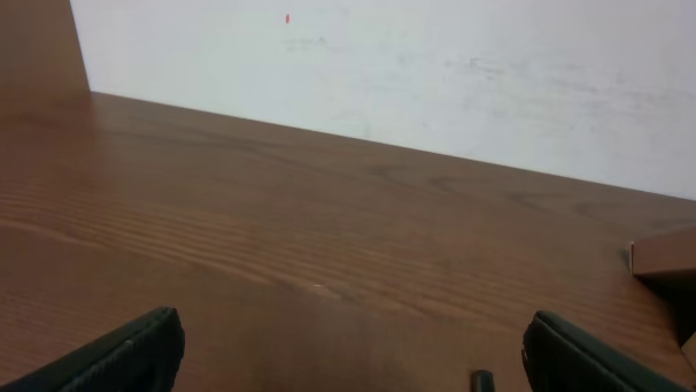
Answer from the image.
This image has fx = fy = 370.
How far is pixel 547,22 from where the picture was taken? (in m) I'd say 0.510 m.
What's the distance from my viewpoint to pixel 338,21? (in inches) The camera is 22.1 in from pixel 338,21.
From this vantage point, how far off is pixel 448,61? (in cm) 55.9 cm.
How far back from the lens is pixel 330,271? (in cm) Somewhere near 35.8 cm.
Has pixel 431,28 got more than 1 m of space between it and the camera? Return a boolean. false
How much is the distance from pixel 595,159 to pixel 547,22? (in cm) approx 23.2 cm
